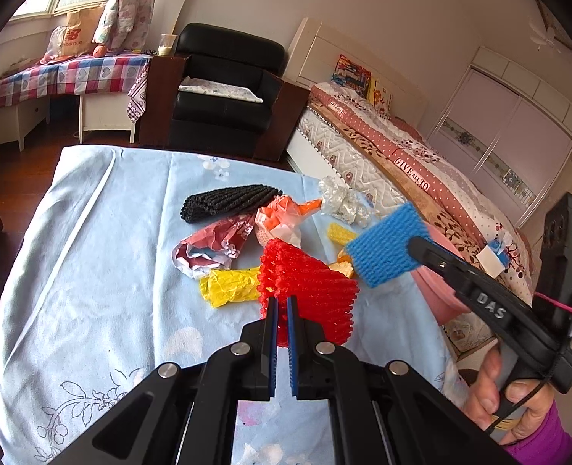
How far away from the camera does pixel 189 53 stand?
3.829 ft

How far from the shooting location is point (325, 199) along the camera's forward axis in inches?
14.10

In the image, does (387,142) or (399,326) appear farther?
(387,142)

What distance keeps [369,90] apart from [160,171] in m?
2.161

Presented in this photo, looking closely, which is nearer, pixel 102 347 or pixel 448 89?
pixel 102 347

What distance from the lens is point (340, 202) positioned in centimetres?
35.5

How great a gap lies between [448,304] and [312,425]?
0.279 meters

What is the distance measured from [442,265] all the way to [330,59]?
205.5 cm

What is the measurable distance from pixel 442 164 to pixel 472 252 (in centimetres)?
45.2

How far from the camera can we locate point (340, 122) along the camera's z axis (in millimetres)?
1097

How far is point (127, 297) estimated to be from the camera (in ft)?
0.524

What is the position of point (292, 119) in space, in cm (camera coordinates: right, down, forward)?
(4.3, -69.2, 132.7)

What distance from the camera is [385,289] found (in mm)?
296

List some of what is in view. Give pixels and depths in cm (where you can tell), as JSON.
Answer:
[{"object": "red-white wrapper", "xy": [212, 245], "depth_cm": 20.6}, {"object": "orange bag", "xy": [281, 218], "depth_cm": 22.3}, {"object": "pale blue floral cloth", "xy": [105, 252], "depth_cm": 17.5}, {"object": "ribbed red foam net", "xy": [307, 287]}]

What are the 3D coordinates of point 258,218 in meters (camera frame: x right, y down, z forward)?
(-0.026, -0.013, 0.222)

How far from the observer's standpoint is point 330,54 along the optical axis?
1.524 metres

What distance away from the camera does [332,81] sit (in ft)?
5.505

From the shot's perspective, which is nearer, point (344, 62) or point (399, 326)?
point (399, 326)
